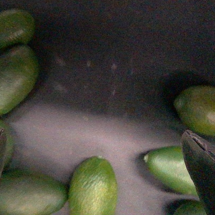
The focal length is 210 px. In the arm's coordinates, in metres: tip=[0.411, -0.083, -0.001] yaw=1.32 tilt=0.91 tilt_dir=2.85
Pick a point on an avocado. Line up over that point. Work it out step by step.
Avocado: pixel (93, 186)
Where the gripper would land: (71, 161)
Gap right in the picture: about 0.023 m
Gap up in the picture: about -0.029 m
Picture right, in the arm's axes = (cos(yaw), sin(yaw)) = (cos(1.32), sin(1.32)) = (0.248, 0.969)
Picture up, in the arm's axes = (-sin(yaw), cos(yaw)) = (-0.969, 0.248)
Move = gap right * picture right + gap up * picture up = 0.023 * (0.248, 0.969) + (-0.029) * (-0.969, 0.248) = (0.034, 0.015) m
Target = tip + move = (0.411, -0.083) + (0.034, 0.015) = (0.445, -0.068) m
Length of the move = sqrt(0.034^2 + 0.015^2) = 0.037 m
Lined up already (within 0.02 m)? 0.037 >= 0.02, so no
